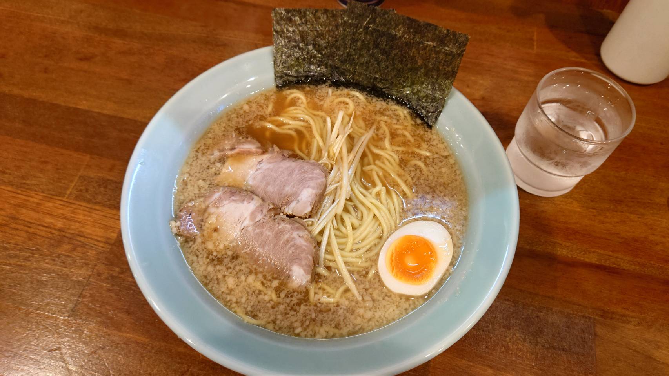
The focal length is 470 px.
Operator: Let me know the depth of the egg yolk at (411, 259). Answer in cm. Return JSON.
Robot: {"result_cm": 27.5}
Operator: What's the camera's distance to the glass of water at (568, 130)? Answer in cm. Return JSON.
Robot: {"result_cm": 30.8}
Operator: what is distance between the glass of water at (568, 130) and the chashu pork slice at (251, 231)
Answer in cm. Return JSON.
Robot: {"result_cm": 21.4}
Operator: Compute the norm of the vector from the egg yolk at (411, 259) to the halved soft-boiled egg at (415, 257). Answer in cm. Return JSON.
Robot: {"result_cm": 0.3}
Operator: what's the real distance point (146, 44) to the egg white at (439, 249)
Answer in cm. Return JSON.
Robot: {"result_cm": 27.9}
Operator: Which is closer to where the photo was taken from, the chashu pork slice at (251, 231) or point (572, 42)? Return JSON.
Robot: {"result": "chashu pork slice at (251, 231)"}
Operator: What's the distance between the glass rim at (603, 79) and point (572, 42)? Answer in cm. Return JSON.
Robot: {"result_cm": 11.0}
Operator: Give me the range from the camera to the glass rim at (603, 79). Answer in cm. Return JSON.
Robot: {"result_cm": 29.6}
